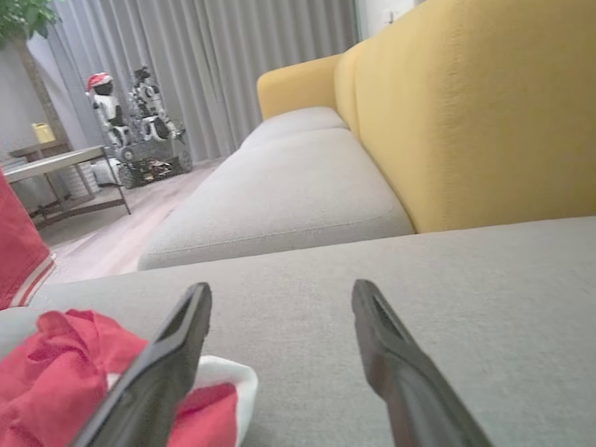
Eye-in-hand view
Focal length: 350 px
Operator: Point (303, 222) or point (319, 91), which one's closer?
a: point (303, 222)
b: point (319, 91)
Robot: a
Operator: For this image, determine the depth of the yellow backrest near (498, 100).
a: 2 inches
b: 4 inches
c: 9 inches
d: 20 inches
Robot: d
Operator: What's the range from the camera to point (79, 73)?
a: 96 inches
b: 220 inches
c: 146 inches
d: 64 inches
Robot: c
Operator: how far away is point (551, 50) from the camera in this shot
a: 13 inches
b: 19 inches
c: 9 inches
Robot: b
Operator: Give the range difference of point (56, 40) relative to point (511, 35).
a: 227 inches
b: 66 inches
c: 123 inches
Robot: c
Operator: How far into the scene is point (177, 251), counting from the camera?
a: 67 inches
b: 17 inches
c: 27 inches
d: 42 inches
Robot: c
